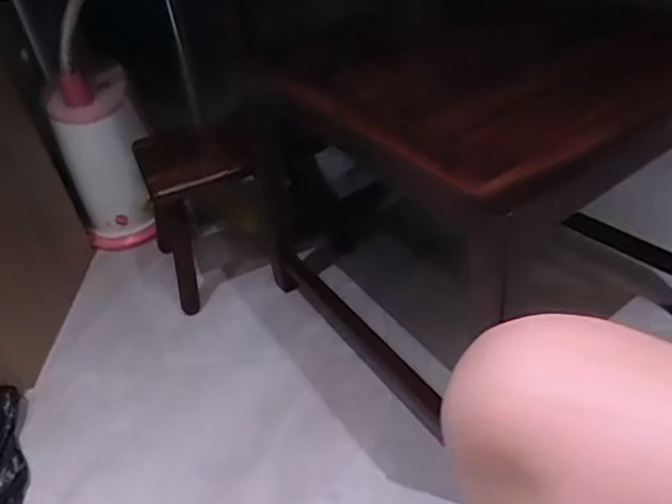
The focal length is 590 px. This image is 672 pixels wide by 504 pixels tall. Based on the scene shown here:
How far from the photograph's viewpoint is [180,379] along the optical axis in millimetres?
940

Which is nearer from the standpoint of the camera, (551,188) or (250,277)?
(551,188)

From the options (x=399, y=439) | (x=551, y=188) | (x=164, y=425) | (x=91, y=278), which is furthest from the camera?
(x=91, y=278)

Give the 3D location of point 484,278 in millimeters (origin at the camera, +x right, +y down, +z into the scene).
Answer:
(256, 46, 1017)

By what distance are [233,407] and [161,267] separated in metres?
0.49

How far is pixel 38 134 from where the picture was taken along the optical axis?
110.0 cm

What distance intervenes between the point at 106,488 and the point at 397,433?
40.5 cm

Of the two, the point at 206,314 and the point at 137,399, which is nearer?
the point at 137,399

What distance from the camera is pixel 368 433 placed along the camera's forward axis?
2.679 feet

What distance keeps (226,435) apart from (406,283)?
0.43m

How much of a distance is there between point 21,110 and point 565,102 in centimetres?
91.8

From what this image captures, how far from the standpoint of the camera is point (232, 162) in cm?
106.9

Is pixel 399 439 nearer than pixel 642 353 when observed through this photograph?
No

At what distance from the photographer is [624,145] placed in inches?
19.73

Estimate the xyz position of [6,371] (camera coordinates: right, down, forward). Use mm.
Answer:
(-517, 187, 928)

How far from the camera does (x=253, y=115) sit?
94.9 centimetres

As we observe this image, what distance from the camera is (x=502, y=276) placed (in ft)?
3.26

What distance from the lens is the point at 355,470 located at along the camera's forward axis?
0.79m

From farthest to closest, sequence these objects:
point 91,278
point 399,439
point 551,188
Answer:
point 91,278, point 399,439, point 551,188

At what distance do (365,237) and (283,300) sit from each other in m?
0.19

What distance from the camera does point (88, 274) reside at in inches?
48.21

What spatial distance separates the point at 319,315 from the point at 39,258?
50.7cm

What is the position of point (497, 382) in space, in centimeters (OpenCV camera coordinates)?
(8.3, 6.7, 30.4)
